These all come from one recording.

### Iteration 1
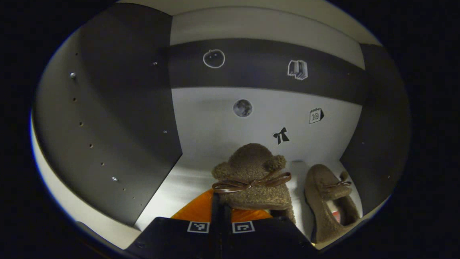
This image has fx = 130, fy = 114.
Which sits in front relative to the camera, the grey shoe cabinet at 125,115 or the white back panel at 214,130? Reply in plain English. It's the grey shoe cabinet.
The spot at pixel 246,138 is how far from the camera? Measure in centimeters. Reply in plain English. The depth is 28.3 centimetres.
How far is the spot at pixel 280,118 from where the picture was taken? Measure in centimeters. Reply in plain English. Roughly 25.1 centimetres.

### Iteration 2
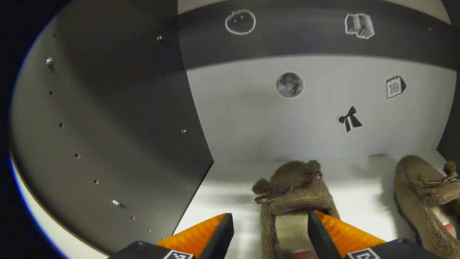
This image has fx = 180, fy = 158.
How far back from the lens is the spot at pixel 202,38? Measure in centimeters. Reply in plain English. Maybe 23.4 centimetres.
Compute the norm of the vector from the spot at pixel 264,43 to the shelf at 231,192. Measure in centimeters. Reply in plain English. Best guess: 25.5 centimetres.
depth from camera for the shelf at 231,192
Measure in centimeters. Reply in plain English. The shelf at 231,192 sits about 25.6 centimetres away.

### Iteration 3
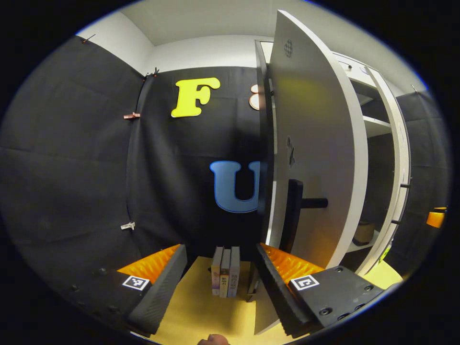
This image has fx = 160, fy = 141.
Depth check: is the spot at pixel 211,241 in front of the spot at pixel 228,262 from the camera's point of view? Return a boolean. False
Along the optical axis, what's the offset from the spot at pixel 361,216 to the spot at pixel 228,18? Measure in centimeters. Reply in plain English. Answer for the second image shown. I'd say 5.9 centimetres.
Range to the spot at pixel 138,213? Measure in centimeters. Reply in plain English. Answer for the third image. 74.0 centimetres.
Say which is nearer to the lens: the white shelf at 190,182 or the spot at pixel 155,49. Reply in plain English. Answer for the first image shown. The spot at pixel 155,49 is closer.
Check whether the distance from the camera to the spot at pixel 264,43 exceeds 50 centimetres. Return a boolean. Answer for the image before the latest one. False
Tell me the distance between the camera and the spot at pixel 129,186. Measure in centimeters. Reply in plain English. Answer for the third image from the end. Around 13.6 centimetres.
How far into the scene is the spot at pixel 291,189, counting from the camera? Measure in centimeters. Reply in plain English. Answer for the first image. I'd estimate 22.6 centimetres.
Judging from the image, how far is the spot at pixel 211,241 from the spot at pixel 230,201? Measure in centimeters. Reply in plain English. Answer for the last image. Looks like 31.1 centimetres.
